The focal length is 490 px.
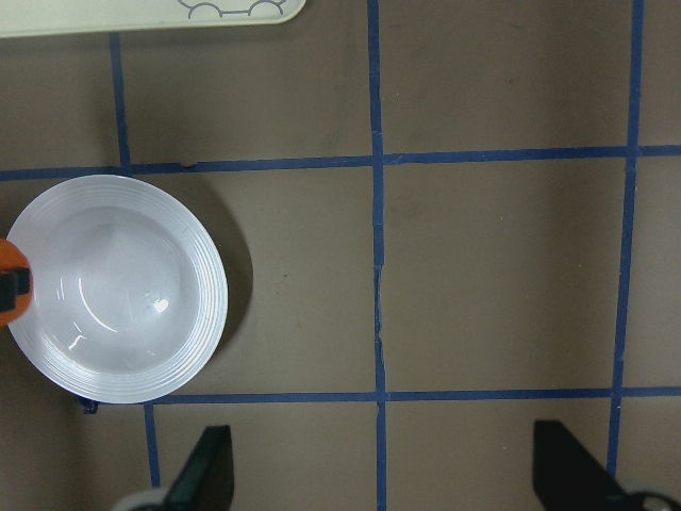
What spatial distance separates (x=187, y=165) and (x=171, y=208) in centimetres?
5.2

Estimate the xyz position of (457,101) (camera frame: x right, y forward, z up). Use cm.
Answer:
(10.3, 46.0, 14.1)

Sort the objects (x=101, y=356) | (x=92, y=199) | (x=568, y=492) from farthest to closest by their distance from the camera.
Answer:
(x=101, y=356)
(x=92, y=199)
(x=568, y=492)

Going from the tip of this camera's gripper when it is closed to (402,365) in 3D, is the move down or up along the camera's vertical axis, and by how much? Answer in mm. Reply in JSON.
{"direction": "down", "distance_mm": 56}

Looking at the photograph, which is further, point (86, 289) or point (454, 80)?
point (86, 289)

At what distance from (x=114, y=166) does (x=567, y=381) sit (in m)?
0.50

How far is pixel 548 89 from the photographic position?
455mm

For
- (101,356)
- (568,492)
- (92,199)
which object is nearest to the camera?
(568,492)

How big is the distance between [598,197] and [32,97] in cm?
55.3

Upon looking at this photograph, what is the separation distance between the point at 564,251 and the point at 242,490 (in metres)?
0.42

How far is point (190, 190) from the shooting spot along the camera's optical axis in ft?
1.58

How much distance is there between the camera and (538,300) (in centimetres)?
48.7

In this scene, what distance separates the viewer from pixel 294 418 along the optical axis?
51.4 centimetres

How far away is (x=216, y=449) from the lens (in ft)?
0.43

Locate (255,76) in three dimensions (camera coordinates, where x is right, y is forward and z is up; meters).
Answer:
(-0.086, 0.463, 0.166)

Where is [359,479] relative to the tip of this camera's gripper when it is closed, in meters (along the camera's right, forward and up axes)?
(0.002, 0.363, -0.182)

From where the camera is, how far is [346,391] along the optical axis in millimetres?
508

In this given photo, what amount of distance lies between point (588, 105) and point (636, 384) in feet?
0.92

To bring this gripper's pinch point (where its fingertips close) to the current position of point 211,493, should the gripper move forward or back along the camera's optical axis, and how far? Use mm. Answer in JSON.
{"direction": "back", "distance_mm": 36}

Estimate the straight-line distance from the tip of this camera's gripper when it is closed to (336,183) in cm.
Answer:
34.1

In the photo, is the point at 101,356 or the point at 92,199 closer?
the point at 92,199

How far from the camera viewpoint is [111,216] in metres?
0.47

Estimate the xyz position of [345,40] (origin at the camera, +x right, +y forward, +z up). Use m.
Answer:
(-0.002, 0.455, 0.195)

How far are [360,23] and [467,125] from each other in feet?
0.45

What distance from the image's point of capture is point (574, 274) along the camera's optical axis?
481 millimetres

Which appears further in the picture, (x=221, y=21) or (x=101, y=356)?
(x=101, y=356)

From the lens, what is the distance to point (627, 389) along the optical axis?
49.7cm
